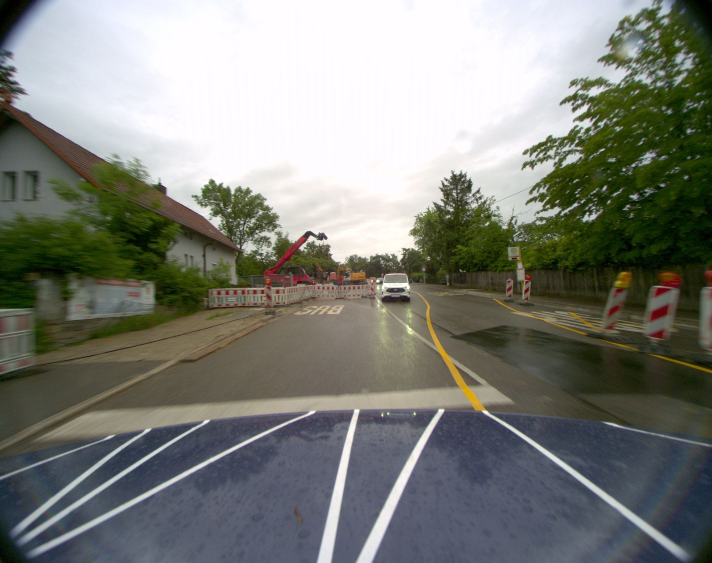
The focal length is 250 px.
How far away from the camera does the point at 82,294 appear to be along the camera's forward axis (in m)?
6.55

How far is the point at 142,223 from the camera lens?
8379 millimetres

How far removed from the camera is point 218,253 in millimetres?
19759

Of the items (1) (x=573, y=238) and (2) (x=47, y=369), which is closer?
(2) (x=47, y=369)

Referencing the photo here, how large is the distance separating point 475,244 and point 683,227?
1459 centimetres

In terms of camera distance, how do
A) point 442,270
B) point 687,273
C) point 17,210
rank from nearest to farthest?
point 687,273 < point 17,210 < point 442,270

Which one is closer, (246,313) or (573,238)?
(246,313)

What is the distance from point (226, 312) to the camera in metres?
12.6

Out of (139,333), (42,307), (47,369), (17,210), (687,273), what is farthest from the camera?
(17,210)

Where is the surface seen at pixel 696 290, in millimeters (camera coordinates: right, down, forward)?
(11649, 203, 8595)

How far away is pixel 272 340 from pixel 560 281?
16.0m

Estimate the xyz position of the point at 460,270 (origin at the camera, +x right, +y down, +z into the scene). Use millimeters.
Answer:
(12751, -1633, 30830)

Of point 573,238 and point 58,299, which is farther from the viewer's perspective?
point 573,238

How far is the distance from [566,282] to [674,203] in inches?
286

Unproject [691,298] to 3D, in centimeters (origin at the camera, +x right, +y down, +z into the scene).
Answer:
(1166, 51, 873)

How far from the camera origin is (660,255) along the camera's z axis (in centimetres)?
901

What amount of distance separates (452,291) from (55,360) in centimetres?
2396

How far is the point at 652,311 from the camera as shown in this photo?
4920 millimetres

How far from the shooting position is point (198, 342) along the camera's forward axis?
6.88m

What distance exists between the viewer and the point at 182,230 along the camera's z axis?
1533 centimetres

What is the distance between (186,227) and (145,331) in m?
8.76

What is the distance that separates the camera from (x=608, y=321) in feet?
18.9

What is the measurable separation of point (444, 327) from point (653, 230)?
8.22m
